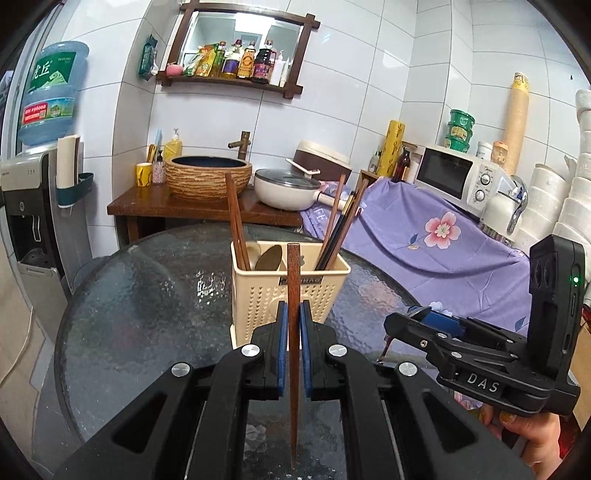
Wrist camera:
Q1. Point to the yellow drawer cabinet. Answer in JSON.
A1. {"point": null}

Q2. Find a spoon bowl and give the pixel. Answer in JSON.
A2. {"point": [269, 259]}

